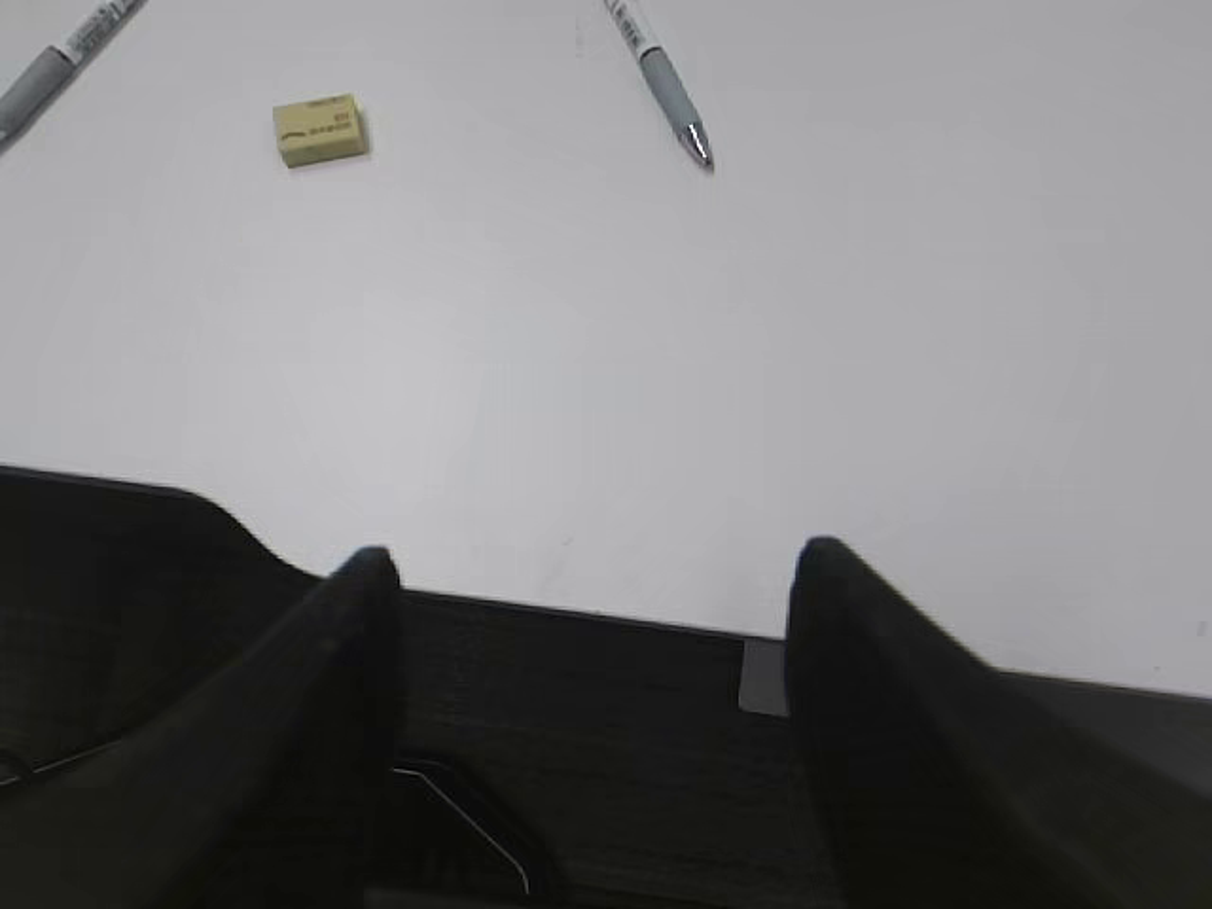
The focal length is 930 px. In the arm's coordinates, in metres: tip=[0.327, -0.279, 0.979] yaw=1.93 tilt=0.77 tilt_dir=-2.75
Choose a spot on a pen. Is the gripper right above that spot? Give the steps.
Pen: at (637, 33)
Where the gripper would land: (617, 735)
Offset right in the image ≈ 0.015 m
Offset up in the image ≈ 0.261 m
Image right, in the arm's axes = (cos(yaw), sin(yaw)) = (cos(1.93), sin(1.93)) = (-0.352, 0.936)
Image up, in the arm's axes = (-sin(yaw), cos(yaw)) = (-0.936, -0.352)
Move = offset right × image right + offset up × image up = 0.015 × (-0.352, 0.936) + 0.261 × (-0.936, -0.352) = (-0.250, -0.078) m
Target = tip + move = (0.327, -0.279) + (-0.250, -0.078) = (0.077, -0.357) m
Distance to move = √((-0.250)² + (-0.078)²) = 0.262 m
Lined up (within 0.02 m)? 0.262 ≥ 0.02, so no
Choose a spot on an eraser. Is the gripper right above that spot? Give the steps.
Eraser: at (317, 131)
Where the gripper would land: (617, 735)
Offset right in the image ≈ -0.110 m
Offset up in the image ≈ 0.212 m
Image right, in the arm's axes = (cos(yaw), sin(yaw)) = (cos(1.93), sin(1.93)) = (-0.352, 0.936)
Image up, in the arm's axes = (-sin(yaw), cos(yaw)) = (-0.936, -0.352)
Move = offset right × image right + offset up × image up = -0.110 × (-0.352, 0.936) + 0.212 × (-0.936, -0.352) = (-0.160, -0.178) m
Target = tip + move = (0.327, -0.279) + (-0.160, -0.178) = (0.167, -0.457) m
Distance to move = √((-0.160)² + (-0.178)²) = 0.239 m
Lined up (within 0.02 m)? 0.239 ≥ 0.02, so no
